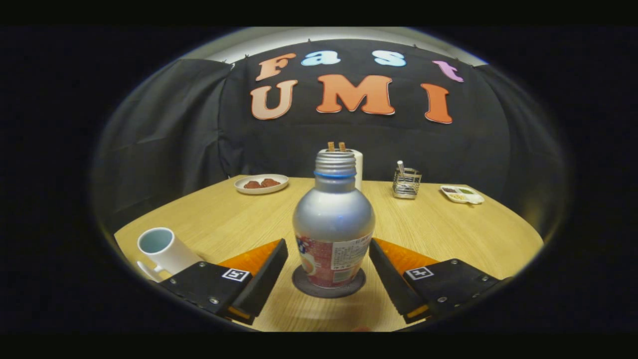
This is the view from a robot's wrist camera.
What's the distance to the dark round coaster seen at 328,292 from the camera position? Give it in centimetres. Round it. 15
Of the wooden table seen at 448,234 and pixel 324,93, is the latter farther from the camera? yes
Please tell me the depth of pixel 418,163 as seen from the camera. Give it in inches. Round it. 25
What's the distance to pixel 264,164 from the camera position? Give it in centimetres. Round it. 85
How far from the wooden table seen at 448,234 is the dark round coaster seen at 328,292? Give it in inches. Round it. 11
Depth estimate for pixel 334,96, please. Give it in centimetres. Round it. 65
